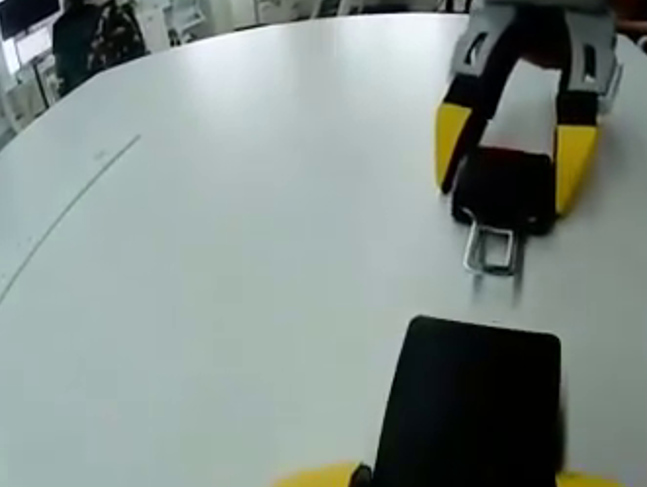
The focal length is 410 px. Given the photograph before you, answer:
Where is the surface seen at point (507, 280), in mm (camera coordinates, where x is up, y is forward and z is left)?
(-16, 170, -81)

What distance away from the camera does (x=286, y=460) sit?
0.440 feet

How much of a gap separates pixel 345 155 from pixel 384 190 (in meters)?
0.053

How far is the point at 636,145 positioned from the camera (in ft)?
0.765

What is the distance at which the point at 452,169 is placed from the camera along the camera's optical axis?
215 mm

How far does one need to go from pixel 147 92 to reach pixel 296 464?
565 mm

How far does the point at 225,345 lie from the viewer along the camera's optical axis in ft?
0.587

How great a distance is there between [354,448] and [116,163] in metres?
0.356

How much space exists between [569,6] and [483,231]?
0.146 meters

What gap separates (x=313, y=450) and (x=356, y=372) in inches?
1.40

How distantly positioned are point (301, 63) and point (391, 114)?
0.209m

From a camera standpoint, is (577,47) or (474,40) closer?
(577,47)

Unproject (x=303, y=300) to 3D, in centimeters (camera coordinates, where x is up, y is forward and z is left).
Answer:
(-2.5, 18.8, 0.9)

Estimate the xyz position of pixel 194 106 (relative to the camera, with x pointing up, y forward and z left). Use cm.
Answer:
(14.9, 43.0, 15.1)

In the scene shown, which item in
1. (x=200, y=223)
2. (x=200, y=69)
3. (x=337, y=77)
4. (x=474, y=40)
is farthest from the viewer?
(x=200, y=69)

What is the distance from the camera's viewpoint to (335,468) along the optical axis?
0.327 ft

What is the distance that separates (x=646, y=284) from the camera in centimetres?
14.8

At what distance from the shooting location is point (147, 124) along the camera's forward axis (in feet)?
1.410

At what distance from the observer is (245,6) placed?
4021 millimetres

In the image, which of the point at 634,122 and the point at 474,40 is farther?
the point at 634,122

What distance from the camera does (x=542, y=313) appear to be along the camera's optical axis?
6.02 inches

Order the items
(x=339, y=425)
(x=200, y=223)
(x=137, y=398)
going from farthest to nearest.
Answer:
(x=200, y=223) → (x=137, y=398) → (x=339, y=425)
